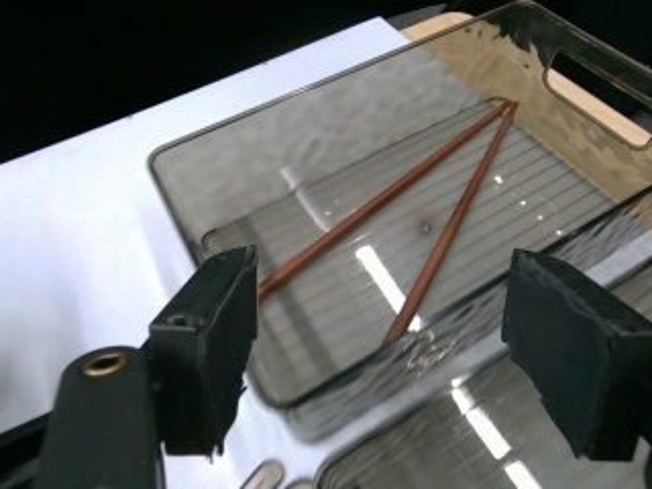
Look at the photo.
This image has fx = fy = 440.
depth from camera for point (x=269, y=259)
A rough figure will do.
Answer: 28 cm
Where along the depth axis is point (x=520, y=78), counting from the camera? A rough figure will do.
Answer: 31 cm
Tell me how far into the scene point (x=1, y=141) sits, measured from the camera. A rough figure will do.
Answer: 40 cm
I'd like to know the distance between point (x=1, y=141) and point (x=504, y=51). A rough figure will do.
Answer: 43 cm
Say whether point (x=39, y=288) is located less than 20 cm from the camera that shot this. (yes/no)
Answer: no
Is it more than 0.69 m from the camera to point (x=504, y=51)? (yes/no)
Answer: no
